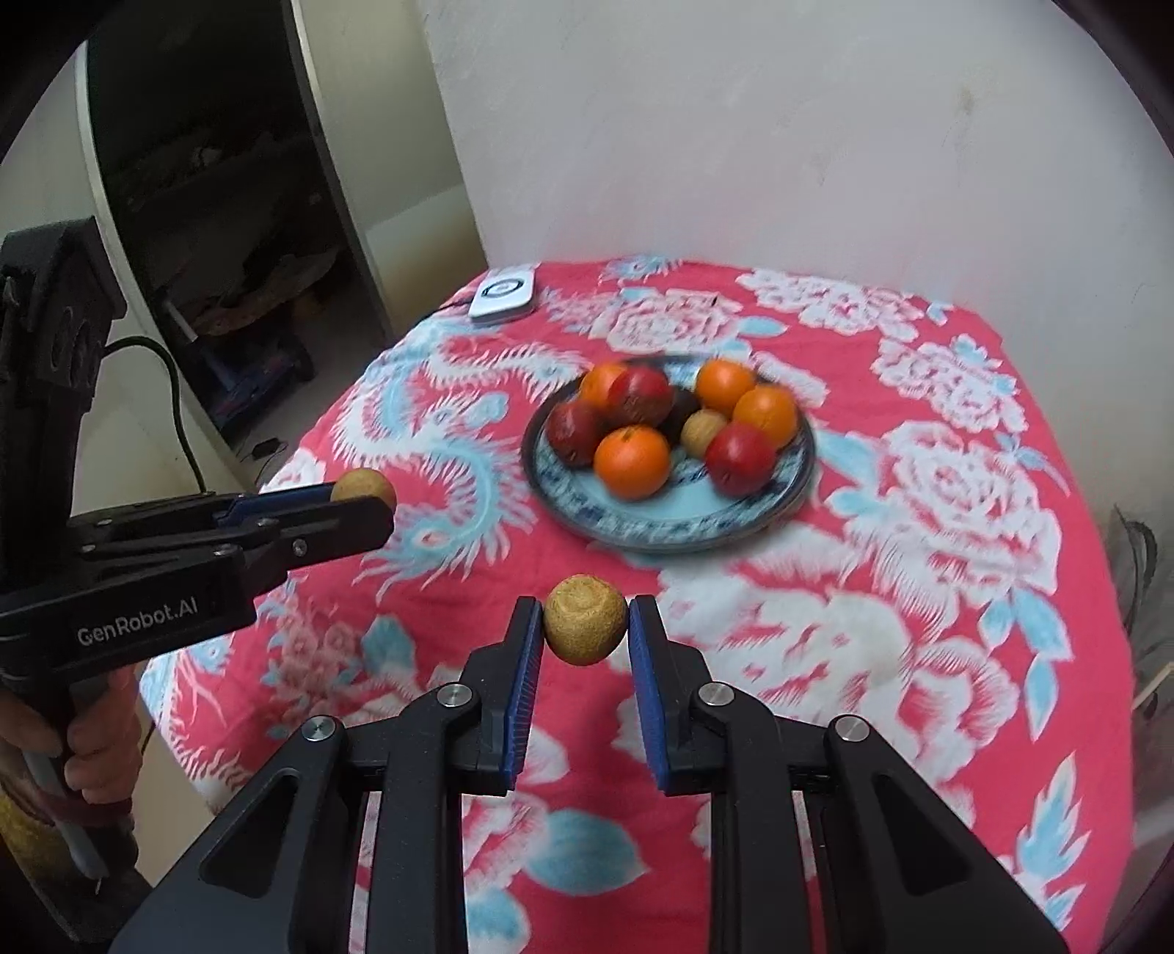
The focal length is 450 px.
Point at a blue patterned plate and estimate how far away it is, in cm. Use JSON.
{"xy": [687, 518], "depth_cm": 19.4}
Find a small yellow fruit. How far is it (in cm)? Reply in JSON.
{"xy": [585, 610], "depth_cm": 11.1}
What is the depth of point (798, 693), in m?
0.137
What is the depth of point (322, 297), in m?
2.264
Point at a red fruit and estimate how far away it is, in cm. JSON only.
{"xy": [739, 459], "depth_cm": 18.1}
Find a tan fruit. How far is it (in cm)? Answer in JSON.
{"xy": [703, 425], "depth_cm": 20.6}
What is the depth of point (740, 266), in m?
0.389
